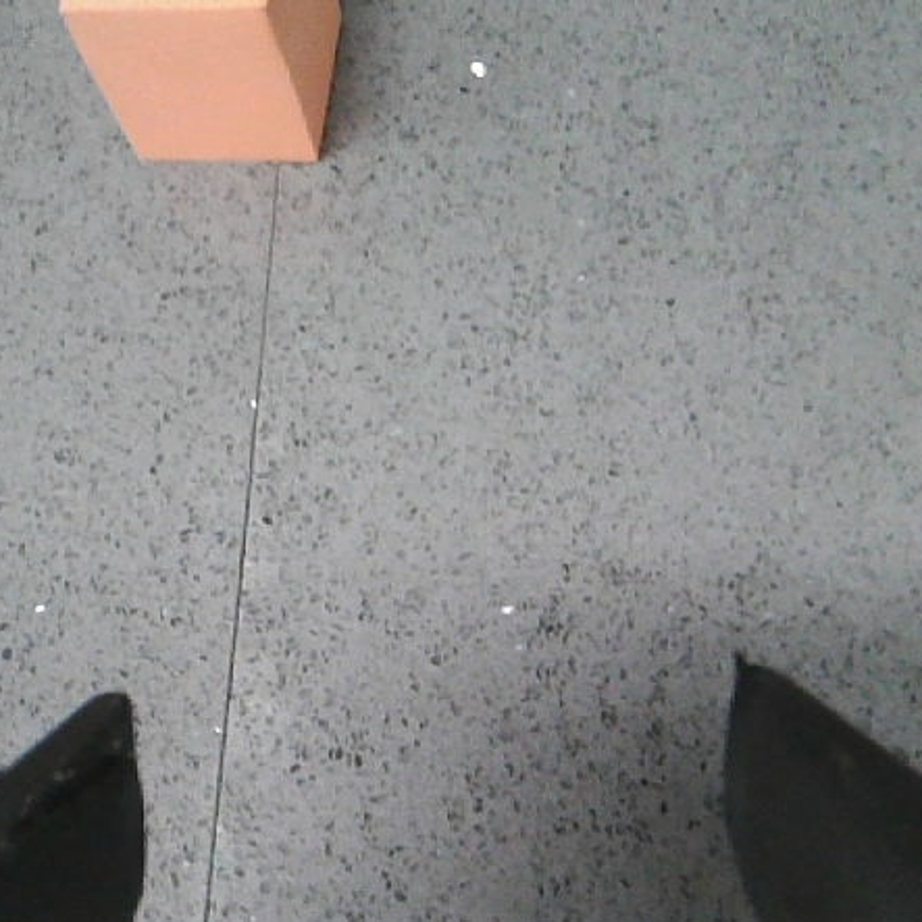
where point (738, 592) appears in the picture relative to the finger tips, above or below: above
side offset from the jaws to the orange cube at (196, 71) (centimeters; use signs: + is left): +7
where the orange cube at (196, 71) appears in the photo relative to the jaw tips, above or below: above
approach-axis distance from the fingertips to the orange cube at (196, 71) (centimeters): 23
